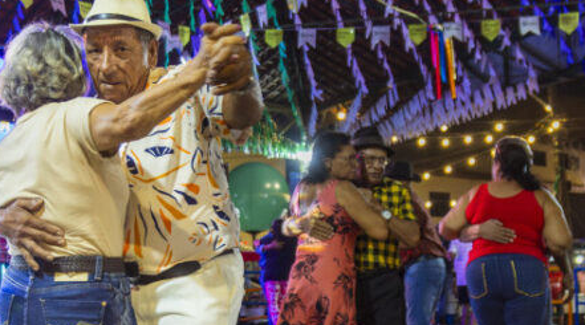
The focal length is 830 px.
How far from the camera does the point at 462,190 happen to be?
23.9 m

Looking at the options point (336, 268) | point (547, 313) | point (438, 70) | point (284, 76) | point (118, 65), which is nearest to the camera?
point (118, 65)

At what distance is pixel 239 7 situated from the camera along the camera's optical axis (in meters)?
15.9

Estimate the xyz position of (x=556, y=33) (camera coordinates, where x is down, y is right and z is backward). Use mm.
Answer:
(-2182, 4382, -15031)

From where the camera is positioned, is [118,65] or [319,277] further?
[319,277]

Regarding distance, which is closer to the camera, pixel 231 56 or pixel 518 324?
pixel 231 56

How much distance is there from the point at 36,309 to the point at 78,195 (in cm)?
28

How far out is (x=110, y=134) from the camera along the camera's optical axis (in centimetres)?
182

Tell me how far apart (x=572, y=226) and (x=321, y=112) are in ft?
19.5

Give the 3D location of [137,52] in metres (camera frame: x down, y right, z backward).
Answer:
(-0.31, -0.43, -2.30)

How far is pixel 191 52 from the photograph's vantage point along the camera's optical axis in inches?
599

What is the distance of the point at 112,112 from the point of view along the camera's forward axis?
1.82 meters

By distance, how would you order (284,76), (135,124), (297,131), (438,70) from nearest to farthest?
1. (135,124)
2. (438,70)
3. (284,76)
4. (297,131)

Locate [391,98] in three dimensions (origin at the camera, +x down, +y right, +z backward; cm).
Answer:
(-136, 206, -1834)

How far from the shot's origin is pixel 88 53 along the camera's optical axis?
2259 millimetres

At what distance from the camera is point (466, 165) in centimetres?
2237

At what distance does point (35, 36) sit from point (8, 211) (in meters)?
0.48

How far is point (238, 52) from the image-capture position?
6.47ft

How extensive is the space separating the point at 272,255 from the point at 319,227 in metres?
4.83

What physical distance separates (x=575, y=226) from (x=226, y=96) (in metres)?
17.5

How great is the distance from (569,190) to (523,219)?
45.0ft

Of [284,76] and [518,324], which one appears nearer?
[518,324]

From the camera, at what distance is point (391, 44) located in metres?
15.9
